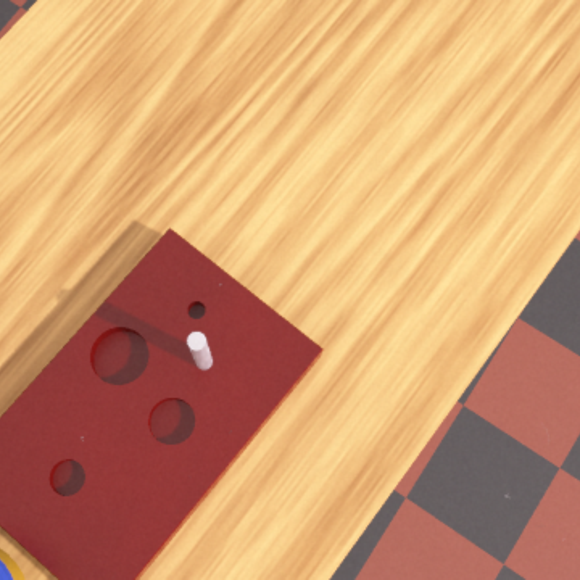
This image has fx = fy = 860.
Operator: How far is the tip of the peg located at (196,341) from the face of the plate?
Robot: Around 37 mm.
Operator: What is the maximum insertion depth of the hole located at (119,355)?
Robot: Around 8 mm.
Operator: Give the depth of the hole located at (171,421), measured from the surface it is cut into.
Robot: Around 6 mm.
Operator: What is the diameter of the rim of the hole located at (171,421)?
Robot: Around 18 mm.
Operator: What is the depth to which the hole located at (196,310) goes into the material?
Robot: Around 6 mm.
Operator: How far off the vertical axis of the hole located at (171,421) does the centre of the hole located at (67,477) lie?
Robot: Around 43 mm.
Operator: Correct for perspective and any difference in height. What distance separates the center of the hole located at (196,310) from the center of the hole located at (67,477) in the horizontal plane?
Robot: Around 78 mm.
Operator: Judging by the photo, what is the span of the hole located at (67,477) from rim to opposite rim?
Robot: Around 13 mm.
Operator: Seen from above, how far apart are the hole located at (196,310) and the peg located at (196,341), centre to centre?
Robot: Around 20 mm.
